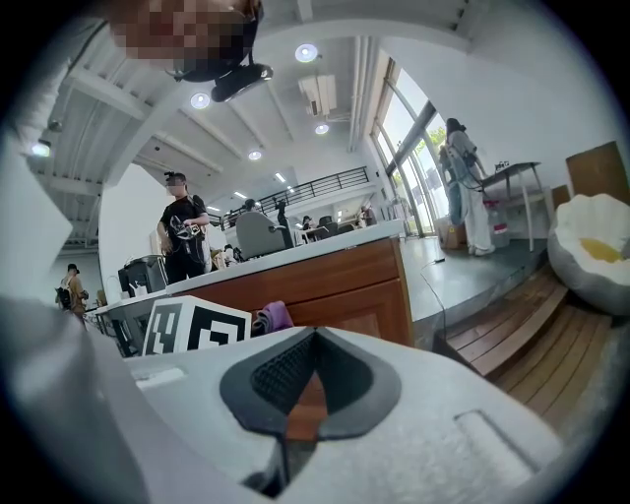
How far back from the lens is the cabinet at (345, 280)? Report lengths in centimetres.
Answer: 25.7 centimetres.
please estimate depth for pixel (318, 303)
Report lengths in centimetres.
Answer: 26.2 centimetres.
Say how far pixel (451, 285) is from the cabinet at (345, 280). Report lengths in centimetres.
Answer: 104.1 centimetres.
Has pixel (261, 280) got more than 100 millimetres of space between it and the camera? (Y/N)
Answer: Y.
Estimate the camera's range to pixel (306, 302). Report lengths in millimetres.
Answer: 265 millimetres.
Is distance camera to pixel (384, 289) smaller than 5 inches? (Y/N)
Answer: N.
